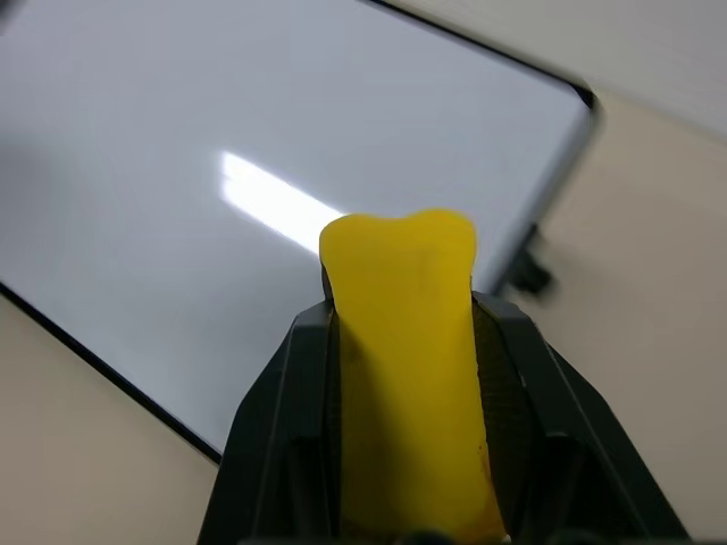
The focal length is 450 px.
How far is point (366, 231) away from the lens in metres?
0.10

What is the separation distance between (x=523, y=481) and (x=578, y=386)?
16 mm

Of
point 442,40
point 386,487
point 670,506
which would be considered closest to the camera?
point 670,506

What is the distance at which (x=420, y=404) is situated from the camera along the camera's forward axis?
0.274 feet

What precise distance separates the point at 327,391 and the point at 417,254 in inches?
1.51

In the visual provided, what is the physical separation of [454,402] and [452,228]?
36 mm

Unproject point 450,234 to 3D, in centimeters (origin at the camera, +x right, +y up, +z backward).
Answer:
(2.0, 0.8, -9.6)

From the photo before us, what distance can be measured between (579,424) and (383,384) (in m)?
0.03

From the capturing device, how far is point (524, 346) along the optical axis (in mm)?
72

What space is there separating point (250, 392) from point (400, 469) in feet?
0.10

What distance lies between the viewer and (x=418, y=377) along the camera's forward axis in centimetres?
8.5

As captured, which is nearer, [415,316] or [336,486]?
[336,486]

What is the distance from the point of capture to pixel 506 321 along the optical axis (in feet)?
0.26

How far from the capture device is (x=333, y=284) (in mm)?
93

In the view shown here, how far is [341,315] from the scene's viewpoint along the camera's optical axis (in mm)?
90

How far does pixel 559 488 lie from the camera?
0.208 ft

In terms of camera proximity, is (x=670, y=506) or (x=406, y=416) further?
(x=406, y=416)

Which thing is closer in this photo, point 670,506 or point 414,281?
point 670,506

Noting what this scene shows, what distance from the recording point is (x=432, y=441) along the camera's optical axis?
0.267 ft

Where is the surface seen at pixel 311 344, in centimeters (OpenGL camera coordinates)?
(-0.8, -1.2, -7.5)

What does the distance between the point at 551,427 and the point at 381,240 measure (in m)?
0.05

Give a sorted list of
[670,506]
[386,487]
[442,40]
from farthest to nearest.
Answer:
[442,40]
[386,487]
[670,506]

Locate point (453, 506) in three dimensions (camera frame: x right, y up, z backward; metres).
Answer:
(0.017, -0.040, -0.076)
